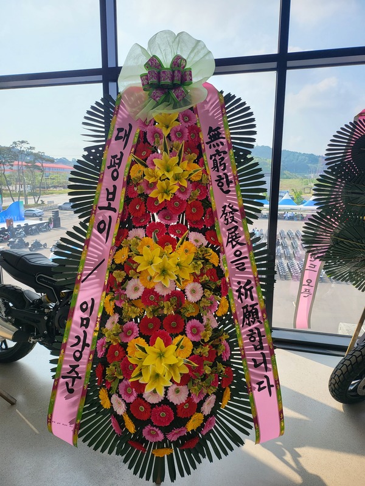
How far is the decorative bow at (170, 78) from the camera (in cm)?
185.0
